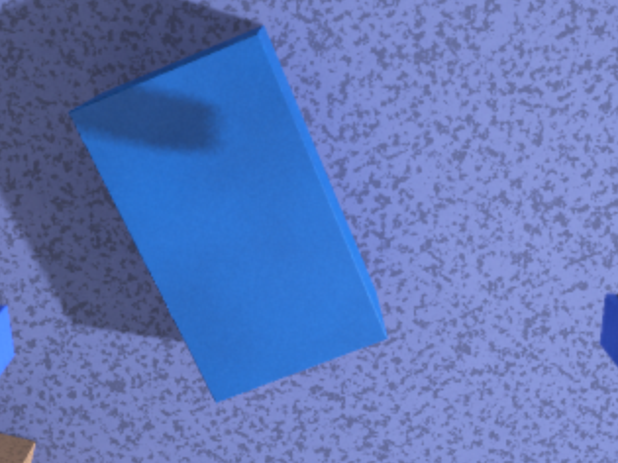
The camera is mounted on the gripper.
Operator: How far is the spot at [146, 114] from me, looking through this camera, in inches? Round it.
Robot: 7 in.
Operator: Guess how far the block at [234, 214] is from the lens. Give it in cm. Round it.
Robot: 18 cm.
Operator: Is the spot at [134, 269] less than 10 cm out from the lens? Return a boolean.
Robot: False
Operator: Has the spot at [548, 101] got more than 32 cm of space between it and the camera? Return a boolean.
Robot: False
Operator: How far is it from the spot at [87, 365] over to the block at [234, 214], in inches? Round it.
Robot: 3 in.
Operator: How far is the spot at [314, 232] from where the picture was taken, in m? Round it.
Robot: 0.18 m.
